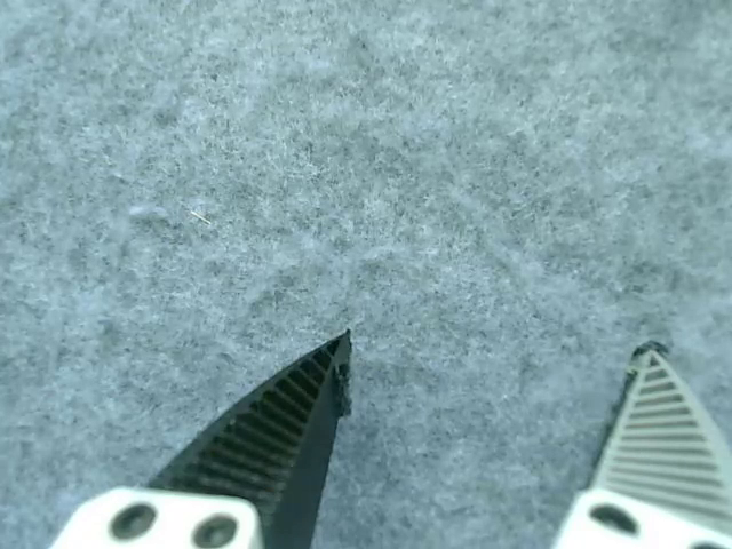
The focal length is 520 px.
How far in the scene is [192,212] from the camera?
0.465 feet

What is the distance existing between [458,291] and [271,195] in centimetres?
5.6

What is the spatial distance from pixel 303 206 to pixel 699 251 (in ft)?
0.33

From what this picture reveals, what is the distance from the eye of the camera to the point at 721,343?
0.13 m

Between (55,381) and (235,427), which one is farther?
(55,381)

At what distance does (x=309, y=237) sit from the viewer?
13.8 cm

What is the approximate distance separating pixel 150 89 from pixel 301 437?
107mm

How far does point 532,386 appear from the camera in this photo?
0.427 ft

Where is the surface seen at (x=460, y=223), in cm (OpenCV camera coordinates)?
(2.5, -1.3, 13.4)

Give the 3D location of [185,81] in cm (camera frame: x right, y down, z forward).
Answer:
(-5.0, -5.3, 14.4)

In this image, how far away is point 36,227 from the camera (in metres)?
0.15

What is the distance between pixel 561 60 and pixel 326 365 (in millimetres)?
98

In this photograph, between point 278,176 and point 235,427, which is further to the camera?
point 278,176

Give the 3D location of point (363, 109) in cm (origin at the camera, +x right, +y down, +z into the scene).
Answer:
(0.0, -4.4, 13.8)

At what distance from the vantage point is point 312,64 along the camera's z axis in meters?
0.14

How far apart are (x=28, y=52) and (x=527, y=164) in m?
0.14

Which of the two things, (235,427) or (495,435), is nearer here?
(235,427)

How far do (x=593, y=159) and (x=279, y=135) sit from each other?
0.269 ft

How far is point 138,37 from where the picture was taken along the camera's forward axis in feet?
0.48

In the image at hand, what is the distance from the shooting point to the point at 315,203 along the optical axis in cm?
13.8

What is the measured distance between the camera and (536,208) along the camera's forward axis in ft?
0.43
